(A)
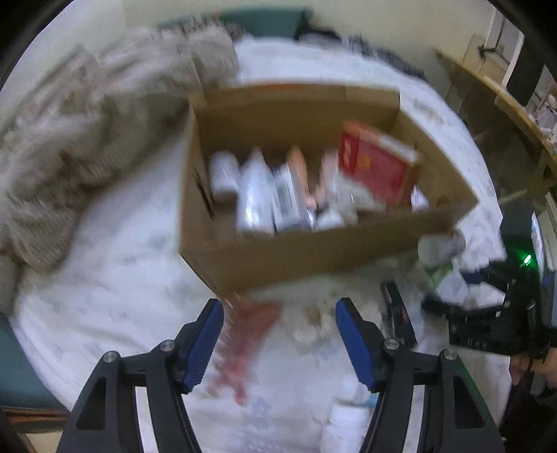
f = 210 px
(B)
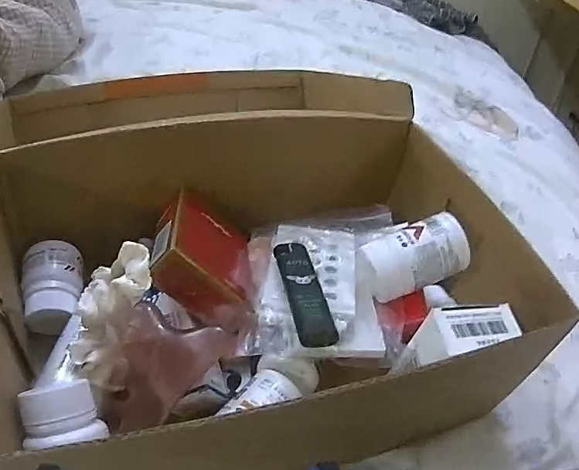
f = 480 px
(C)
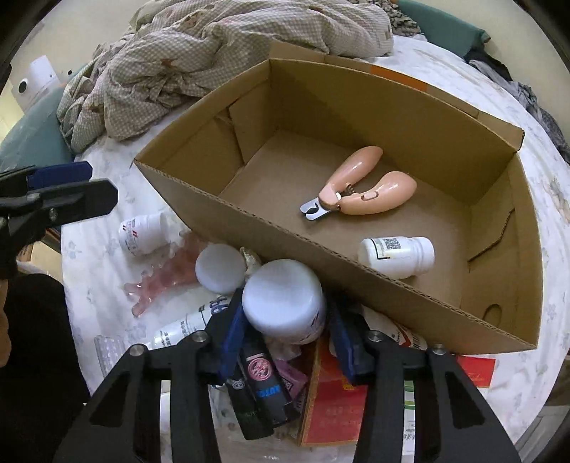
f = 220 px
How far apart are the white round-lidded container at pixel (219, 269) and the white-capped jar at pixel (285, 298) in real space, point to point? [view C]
2.2 inches

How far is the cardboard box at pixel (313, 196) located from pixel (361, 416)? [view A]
9.0 inches

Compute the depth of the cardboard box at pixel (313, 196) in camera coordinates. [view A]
9.5 inches

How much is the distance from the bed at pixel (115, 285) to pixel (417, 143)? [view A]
16.4 inches

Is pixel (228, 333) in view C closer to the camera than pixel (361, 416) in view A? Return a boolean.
True

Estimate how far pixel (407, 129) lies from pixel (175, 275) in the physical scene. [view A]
13.6 inches

